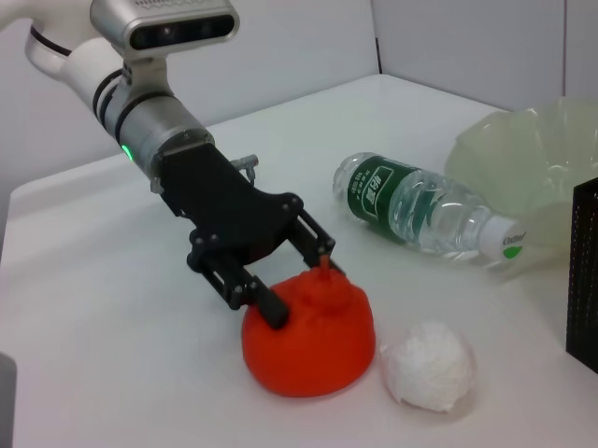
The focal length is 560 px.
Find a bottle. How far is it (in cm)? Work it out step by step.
Pixel: (426, 209)
Endpoints: (414, 244), (442, 176)
Size in pixels = sqrt((442 - 414)^2 + (244 - 176)^2) = 74 px
True size ≈ 5.9 cm
Distance from the camera = focal length * true size / size in pixels = 560 * 5.9 / 74 = 44.6 cm
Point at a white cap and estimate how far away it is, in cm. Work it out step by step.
Pixel: (503, 233)
Endpoints: (495, 260), (508, 218)
Size in pixels = sqrt((508 - 495)^2 + (260 - 218)^2) = 44 px
True size ≈ 3.1 cm
Distance from the camera = focal length * true size / size in pixels = 560 * 3.1 / 44 = 39.5 cm
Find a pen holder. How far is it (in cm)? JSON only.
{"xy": [582, 313], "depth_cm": 31.7}
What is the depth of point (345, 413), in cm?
33.5
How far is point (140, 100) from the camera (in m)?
0.417
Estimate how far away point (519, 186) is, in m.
0.525
